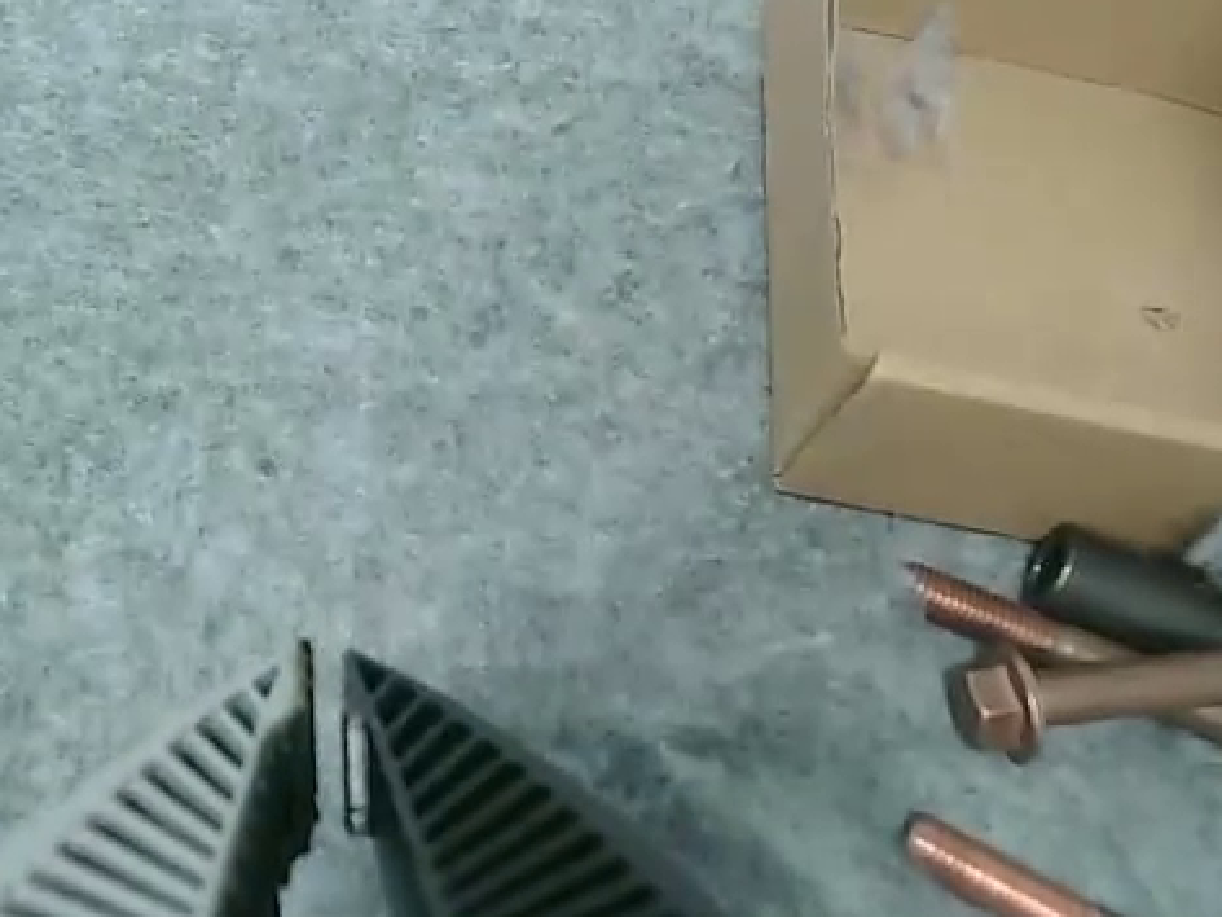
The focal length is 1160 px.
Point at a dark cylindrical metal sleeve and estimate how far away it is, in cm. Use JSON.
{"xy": [1153, 602], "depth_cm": 20.2}
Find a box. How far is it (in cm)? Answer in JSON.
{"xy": [1026, 304], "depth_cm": 25.8}
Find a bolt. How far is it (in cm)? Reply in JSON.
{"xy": [979, 874], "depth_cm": 18.0}
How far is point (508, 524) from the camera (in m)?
0.211
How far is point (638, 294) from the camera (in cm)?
24.7
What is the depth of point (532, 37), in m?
0.290
